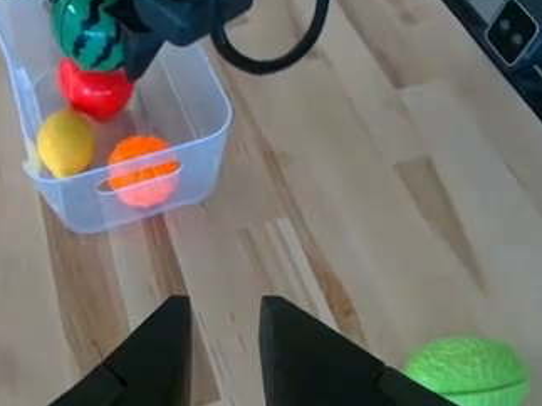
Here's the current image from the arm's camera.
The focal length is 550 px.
the spot at (465,69) further than 220 mm from cam yep
the red pepper near (94,88) further than 300 mm from cam yep
the spot at (88,333) further than 600 mm from cam nope
